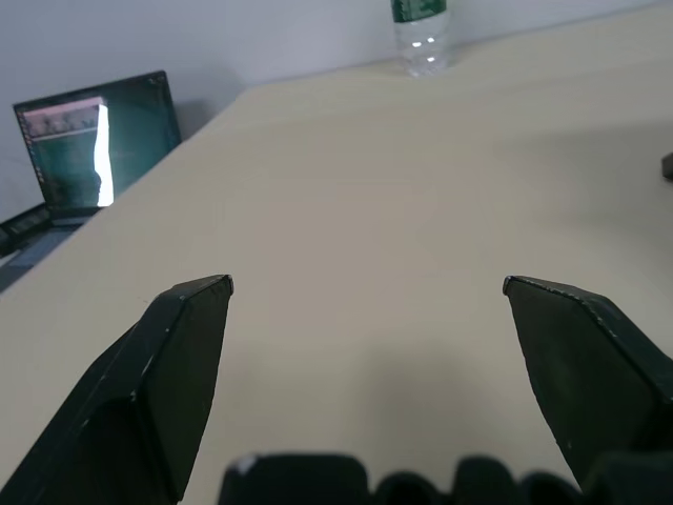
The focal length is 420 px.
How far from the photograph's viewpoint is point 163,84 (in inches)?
28.65

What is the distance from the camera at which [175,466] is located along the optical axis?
0.068 meters

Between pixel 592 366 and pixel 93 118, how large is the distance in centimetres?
91.8

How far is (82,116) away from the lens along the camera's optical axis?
78.4 centimetres

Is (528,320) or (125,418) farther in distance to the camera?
(528,320)

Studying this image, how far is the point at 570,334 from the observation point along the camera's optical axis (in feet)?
0.250

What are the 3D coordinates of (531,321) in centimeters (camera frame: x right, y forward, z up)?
(4.3, 9.2, -1.5)

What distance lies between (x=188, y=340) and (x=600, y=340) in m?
0.070

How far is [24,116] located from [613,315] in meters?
1.033

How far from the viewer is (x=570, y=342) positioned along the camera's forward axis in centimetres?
7.6

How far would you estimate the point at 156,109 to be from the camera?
74.7 centimetres

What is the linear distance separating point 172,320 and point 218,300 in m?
0.025

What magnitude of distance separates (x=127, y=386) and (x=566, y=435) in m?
0.077

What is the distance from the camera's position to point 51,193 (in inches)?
34.60

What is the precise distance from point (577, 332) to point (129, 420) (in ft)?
0.247

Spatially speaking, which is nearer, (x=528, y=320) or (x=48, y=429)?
(x=48, y=429)

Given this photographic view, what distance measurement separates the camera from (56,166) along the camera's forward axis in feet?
2.777

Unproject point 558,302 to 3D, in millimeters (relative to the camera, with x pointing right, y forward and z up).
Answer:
(43, 80, -9)

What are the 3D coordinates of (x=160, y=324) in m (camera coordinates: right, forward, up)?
(-0.029, 0.069, -0.012)

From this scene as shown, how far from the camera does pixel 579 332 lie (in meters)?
0.073
